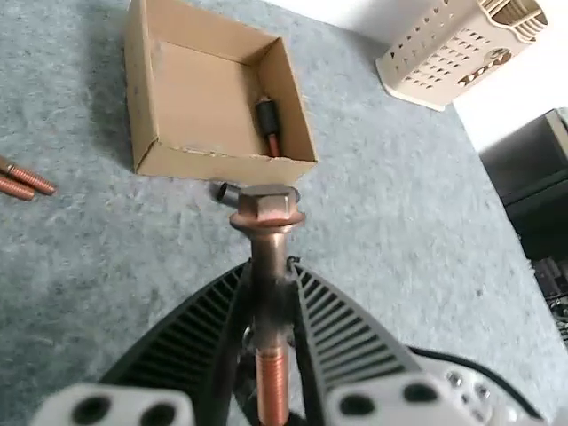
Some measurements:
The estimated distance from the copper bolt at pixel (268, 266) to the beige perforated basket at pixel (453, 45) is 525 mm.
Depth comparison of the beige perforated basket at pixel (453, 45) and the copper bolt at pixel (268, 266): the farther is the beige perforated basket.
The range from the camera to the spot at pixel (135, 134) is 319 mm.
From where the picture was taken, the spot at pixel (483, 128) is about 978 mm away.
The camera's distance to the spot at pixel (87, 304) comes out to 262 mm.
